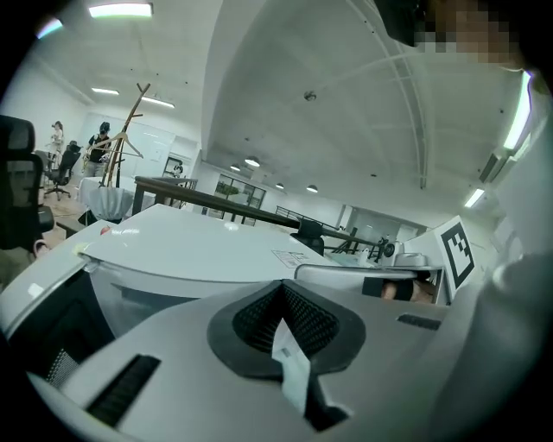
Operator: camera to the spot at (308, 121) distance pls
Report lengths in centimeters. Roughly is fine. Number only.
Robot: 225
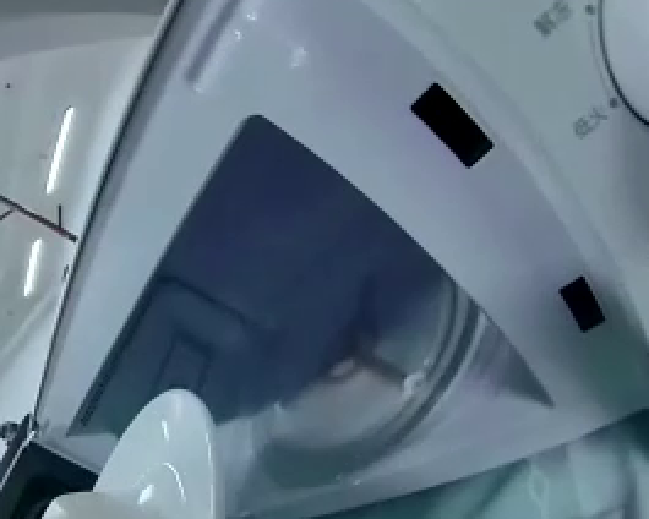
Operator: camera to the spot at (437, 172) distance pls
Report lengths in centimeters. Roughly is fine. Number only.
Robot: 11
